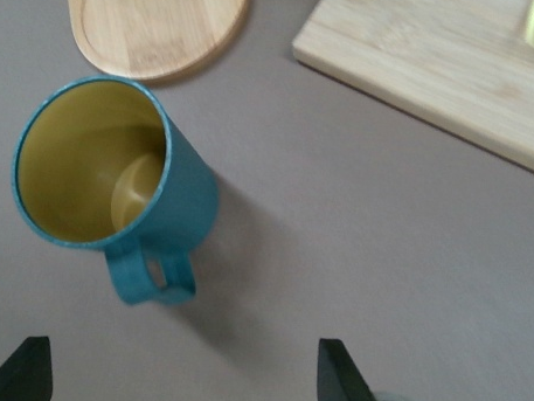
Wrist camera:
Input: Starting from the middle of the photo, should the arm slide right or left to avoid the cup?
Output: right
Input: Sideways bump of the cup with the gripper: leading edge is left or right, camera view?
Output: left
